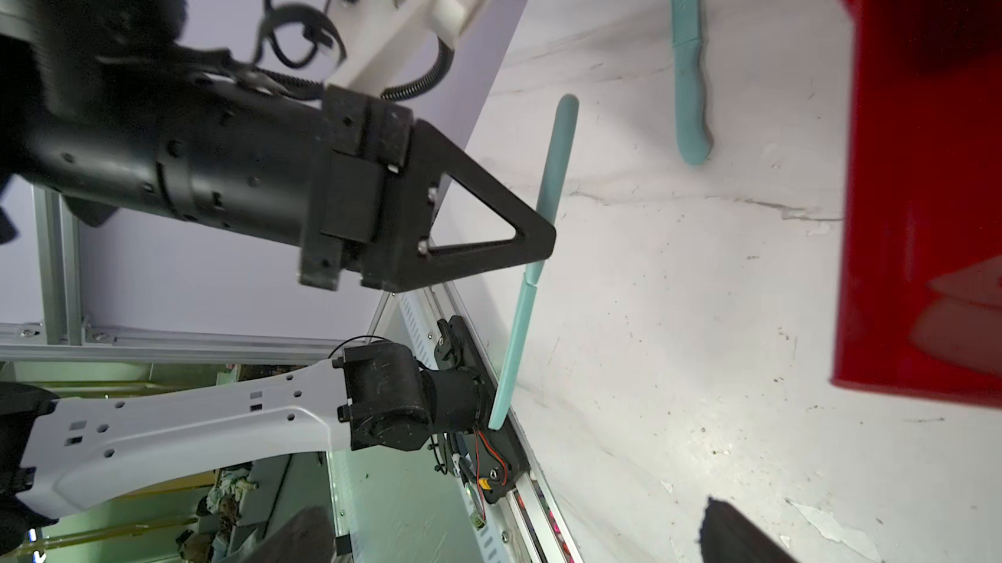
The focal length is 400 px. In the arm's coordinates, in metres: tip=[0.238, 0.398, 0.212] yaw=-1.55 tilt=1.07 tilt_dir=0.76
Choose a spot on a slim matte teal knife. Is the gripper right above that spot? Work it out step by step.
Slim matte teal knife: at (694, 144)
Going straight down, the gripper lands at: (791, 461)
Error right in the picture ≈ -0.026 m
Error up in the picture ≈ 0.190 m
Picture right, in the arm's axes = (cos(yaw), sin(yaw)) = (cos(-1.55), sin(-1.55)) = (0.021, -1.000)
Picture up, in the arm's axes = (-sin(yaw), cos(yaw)) = (1.000, 0.021)
Move = error right · picture right + error up · picture up = -0.026 · (0.021, -1.000) + 0.190 · (1.000, 0.021) = (0.189, 0.030) m
New position = tip + move = (0.238, 0.398) + (0.189, 0.030) = (0.427, 0.428) m
Distance to move = √(0.189² + 0.030²) = 0.191 m
Lined up (within 0.02 m)? 0.191 ≥ 0.02, so no
